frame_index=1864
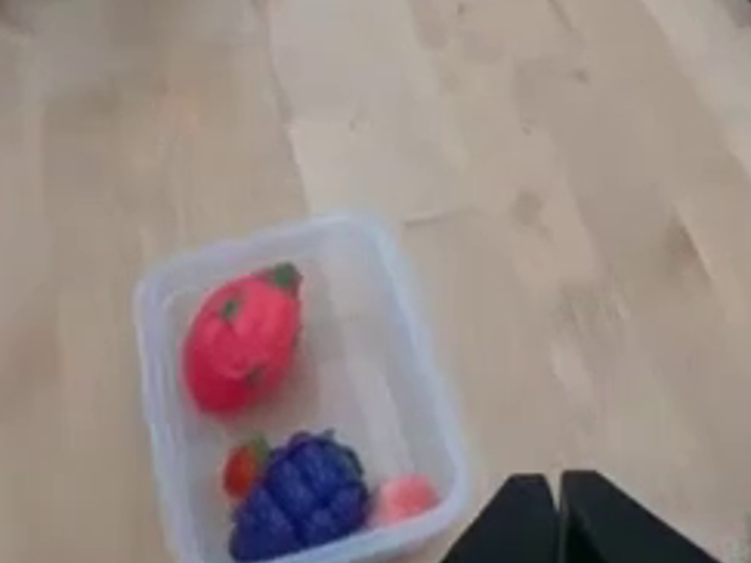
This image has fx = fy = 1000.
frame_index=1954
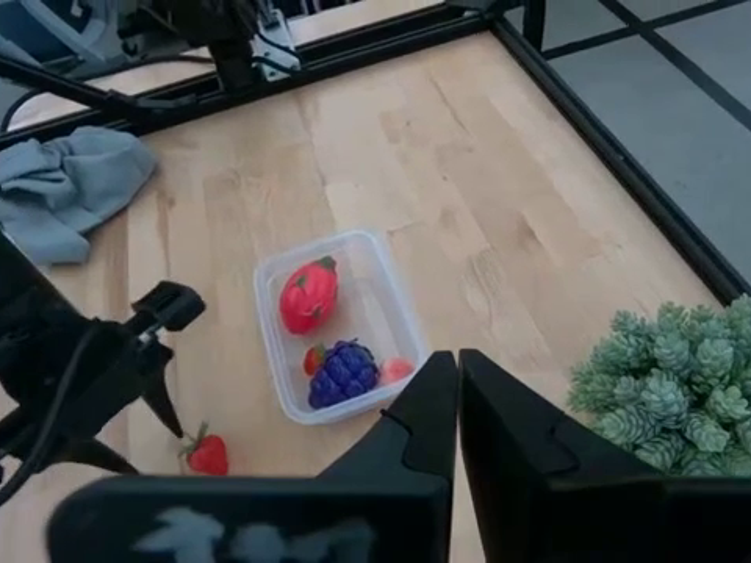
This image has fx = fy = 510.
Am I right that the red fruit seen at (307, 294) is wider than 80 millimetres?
no

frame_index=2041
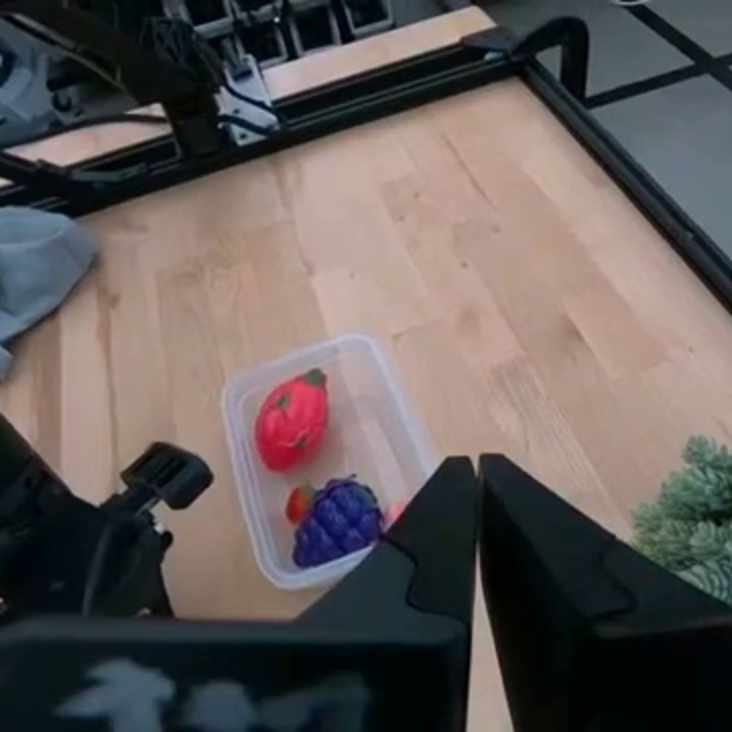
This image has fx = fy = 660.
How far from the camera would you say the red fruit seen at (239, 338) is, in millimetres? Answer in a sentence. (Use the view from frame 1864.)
In camera coordinates, the red fruit seen at (239, 338) has a depth of 450 millimetres.

